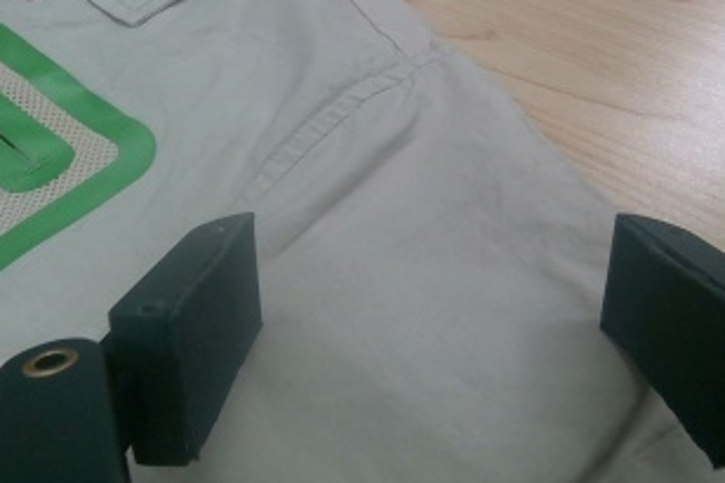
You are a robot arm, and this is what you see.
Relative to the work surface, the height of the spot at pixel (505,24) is zero centimetres.
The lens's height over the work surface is eleven centimetres.
